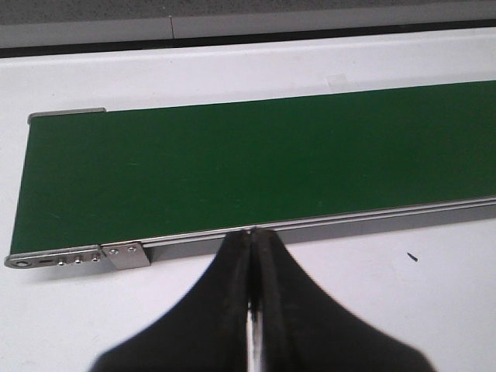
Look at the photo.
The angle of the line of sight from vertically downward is 28 deg.
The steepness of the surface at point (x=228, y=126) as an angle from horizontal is 1 deg.
